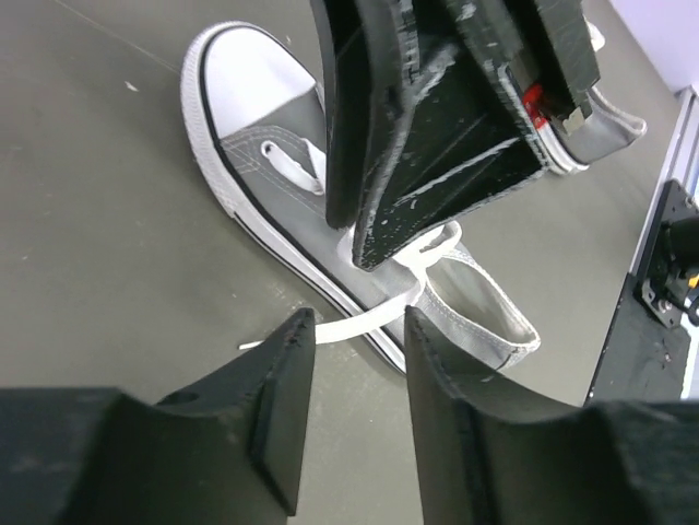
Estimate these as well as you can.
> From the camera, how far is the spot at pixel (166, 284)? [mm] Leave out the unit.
223
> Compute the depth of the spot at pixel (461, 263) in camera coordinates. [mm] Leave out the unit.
245
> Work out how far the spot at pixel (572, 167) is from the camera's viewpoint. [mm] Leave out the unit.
400
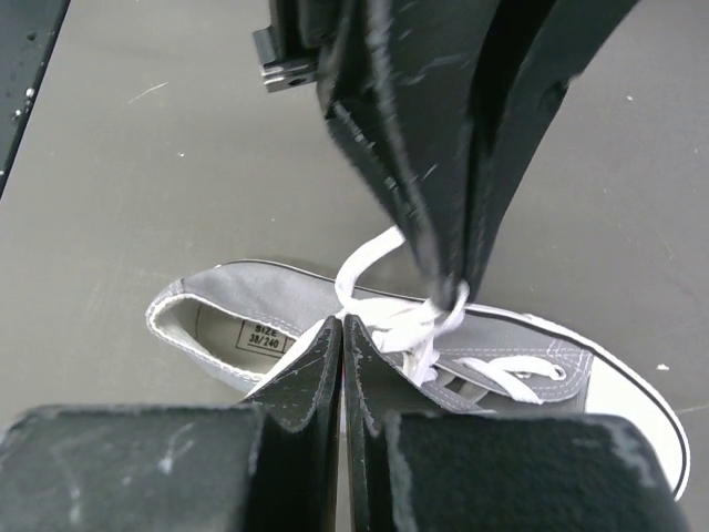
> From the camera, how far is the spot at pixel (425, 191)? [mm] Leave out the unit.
110
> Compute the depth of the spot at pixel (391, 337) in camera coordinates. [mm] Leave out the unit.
174
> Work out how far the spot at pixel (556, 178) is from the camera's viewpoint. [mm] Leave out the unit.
266
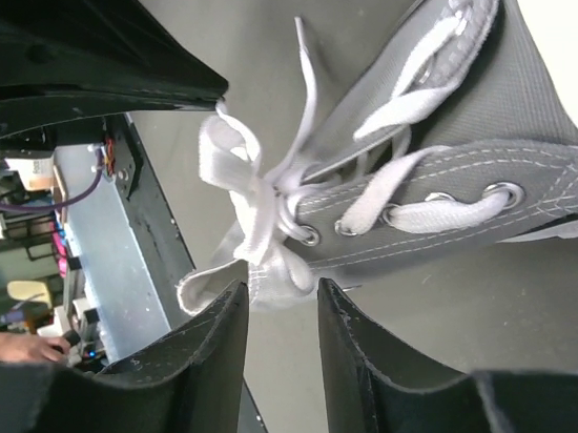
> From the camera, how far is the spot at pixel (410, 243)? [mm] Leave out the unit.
127
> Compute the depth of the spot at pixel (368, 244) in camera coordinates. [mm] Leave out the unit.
136
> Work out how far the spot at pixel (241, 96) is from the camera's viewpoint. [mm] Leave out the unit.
276
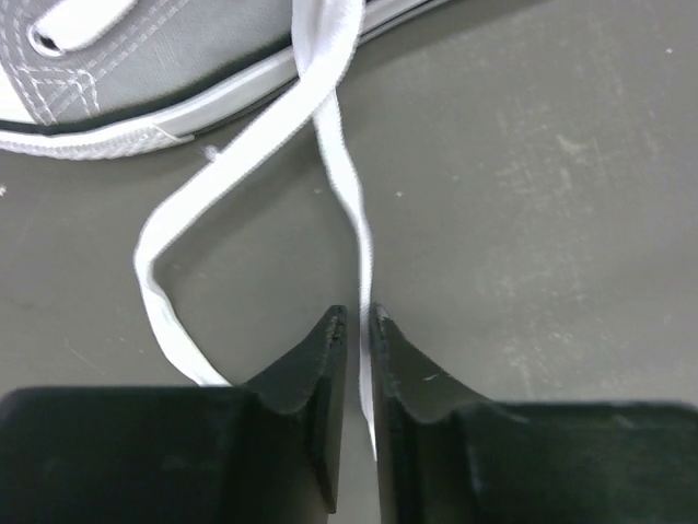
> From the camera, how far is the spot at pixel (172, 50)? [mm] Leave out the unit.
115
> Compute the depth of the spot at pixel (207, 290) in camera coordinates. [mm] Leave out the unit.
161
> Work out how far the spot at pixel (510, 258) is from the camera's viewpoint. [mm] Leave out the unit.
140
